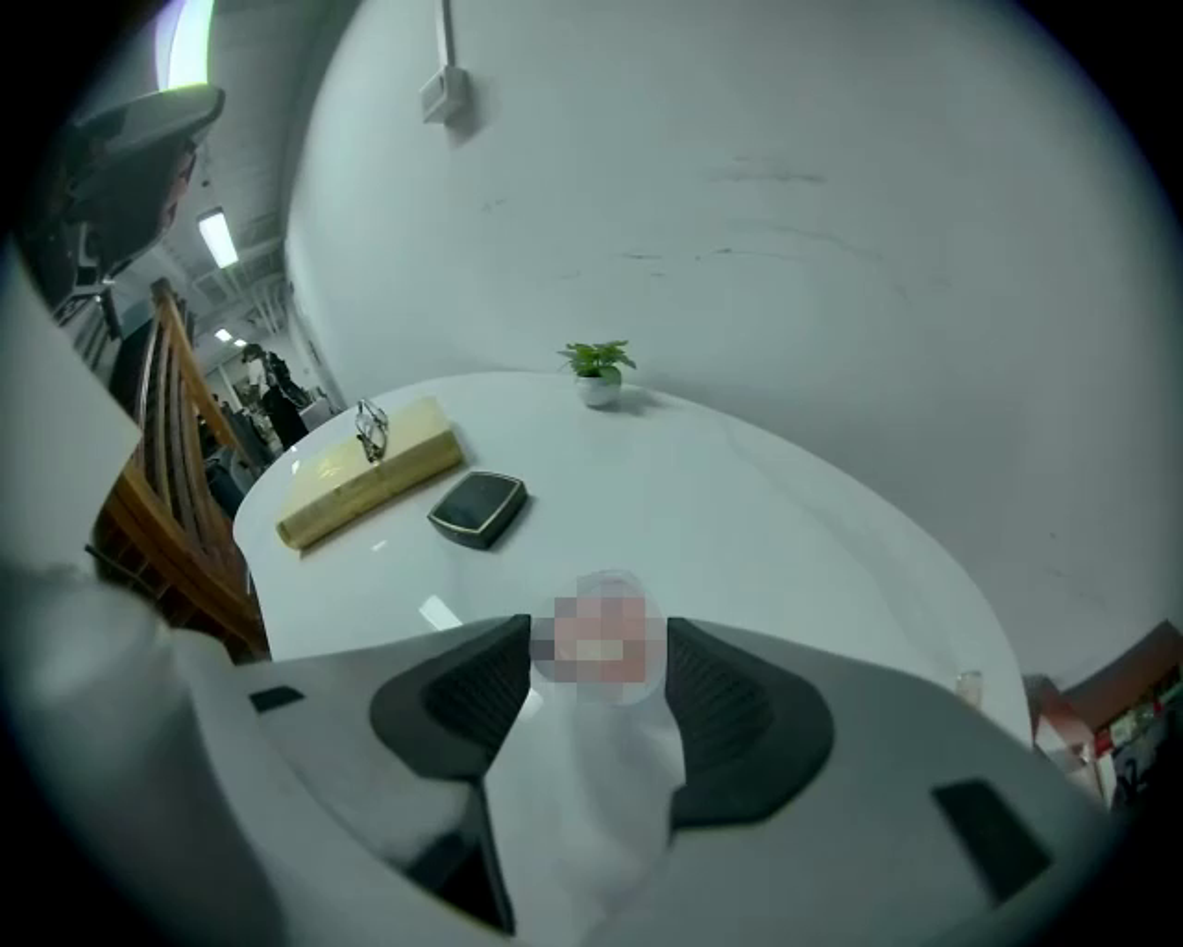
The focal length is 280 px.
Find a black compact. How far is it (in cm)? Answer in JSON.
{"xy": [477, 509], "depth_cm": 21.3}
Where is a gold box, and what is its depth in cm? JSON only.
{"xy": [372, 479], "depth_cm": 24.9}
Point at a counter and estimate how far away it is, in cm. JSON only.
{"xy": [795, 539], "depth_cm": 17.3}
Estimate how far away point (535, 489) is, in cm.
25.5
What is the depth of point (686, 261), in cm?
26.9
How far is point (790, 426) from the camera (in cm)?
30.5
